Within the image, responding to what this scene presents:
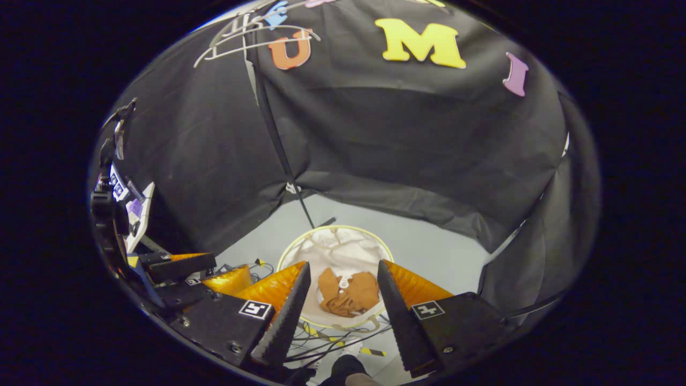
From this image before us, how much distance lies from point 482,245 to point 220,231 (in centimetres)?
185.3

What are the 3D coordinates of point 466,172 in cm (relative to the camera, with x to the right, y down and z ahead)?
(61.8, -13.9, 70.1)

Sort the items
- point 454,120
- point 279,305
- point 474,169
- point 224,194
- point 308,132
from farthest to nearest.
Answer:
1. point 224,194
2. point 308,132
3. point 474,169
4. point 454,120
5. point 279,305

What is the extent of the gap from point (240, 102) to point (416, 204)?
1313 mm

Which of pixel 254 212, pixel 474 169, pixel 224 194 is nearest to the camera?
pixel 474 169

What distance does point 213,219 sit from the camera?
3.409ft

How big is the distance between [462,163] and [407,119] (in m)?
0.364

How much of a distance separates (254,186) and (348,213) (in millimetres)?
748

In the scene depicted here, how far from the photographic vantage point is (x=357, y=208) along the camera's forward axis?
115.7 cm

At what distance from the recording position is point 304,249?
20.99 inches

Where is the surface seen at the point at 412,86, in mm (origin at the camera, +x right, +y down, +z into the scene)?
(279, -513, 518)

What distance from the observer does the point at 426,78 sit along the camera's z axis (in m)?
0.464

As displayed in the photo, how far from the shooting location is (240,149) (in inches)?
37.48

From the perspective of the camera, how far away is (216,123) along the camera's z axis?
76.2cm

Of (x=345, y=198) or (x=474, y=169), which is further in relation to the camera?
(x=345, y=198)

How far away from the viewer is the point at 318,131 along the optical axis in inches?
35.14

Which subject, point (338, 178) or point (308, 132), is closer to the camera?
point (308, 132)

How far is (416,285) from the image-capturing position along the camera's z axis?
0.326ft

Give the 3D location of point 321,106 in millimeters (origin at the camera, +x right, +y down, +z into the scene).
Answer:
(-118, -527, 761)

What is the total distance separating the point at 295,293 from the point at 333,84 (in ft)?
2.850

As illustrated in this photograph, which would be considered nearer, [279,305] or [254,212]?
[279,305]

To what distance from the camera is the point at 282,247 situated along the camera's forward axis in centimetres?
100.2

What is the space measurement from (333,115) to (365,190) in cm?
55.3
